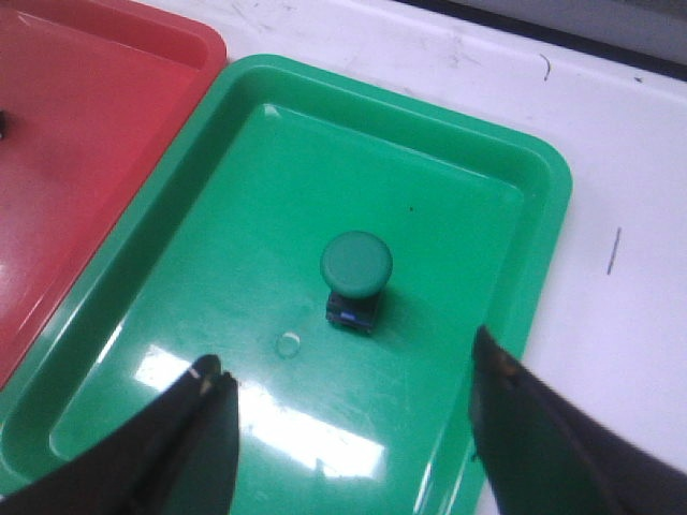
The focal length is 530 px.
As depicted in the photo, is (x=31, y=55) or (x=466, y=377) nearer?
(x=466, y=377)

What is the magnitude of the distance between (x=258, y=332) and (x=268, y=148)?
0.140m

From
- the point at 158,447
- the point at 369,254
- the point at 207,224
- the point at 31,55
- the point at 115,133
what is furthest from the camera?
the point at 31,55

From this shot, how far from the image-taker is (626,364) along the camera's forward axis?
0.326m

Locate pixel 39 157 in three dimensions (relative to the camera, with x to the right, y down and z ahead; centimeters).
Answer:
(-22.2, -6.5, 39.3)

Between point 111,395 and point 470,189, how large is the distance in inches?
10.66

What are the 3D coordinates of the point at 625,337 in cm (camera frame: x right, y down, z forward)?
(17.8, 5.8, 33.3)

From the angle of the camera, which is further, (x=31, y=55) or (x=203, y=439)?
(x=31, y=55)

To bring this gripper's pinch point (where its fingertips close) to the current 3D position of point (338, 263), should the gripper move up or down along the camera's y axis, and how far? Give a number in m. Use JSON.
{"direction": "up", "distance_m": 0.022}

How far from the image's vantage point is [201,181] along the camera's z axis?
0.378 metres

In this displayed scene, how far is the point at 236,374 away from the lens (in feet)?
1.063

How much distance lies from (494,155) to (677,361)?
0.172m

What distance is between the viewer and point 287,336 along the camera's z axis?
33.4cm

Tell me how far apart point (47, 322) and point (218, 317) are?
96mm

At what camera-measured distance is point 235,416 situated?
11.3 cm

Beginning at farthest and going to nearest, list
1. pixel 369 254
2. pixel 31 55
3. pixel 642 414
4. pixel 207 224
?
pixel 31 55
pixel 207 224
pixel 642 414
pixel 369 254

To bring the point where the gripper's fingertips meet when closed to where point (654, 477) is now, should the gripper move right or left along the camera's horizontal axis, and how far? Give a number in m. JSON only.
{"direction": "right", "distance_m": 0.036}

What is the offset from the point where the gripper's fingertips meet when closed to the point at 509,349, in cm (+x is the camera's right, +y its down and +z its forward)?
(9.3, 2.7, 18.6)

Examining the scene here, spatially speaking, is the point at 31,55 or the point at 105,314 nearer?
the point at 105,314

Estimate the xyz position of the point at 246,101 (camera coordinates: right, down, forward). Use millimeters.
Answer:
(-71, -108, 399)

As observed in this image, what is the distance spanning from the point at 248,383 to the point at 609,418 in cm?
21.4

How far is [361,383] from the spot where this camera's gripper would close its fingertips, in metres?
0.210

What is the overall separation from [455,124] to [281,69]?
0.436 ft

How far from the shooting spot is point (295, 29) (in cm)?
44.9

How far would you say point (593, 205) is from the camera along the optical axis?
1.223ft

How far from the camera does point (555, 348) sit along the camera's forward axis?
330 millimetres

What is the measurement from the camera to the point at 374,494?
294 millimetres
